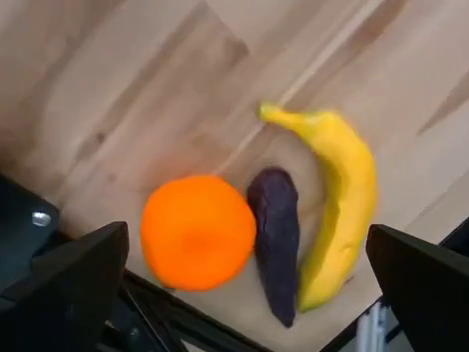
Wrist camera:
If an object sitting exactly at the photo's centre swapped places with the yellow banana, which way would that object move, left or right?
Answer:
right
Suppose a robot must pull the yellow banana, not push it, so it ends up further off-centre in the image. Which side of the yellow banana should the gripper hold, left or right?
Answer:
right
